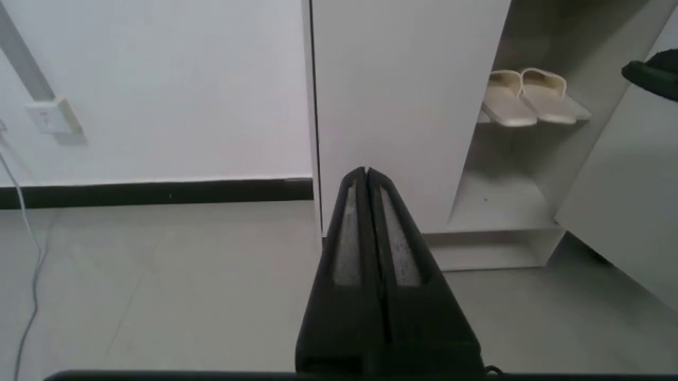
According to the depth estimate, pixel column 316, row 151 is 603 mm from the camera.
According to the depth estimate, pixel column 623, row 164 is 630 mm from the camera.
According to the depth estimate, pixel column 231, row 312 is 799 mm from the camera.
